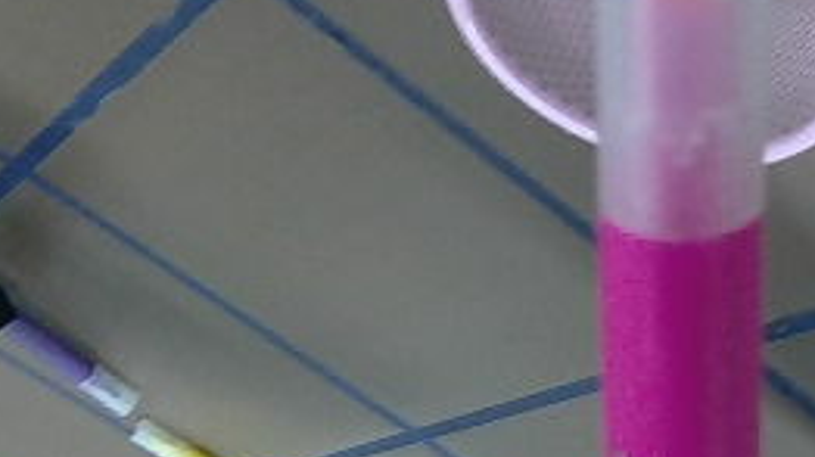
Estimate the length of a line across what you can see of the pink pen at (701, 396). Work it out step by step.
True size ≈ 1.5 cm
Edges: (605, 396), (757, 396)
Apparent size = 757 − 605 = 152 px
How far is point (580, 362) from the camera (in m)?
0.631
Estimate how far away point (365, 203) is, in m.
0.586
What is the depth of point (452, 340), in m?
0.657
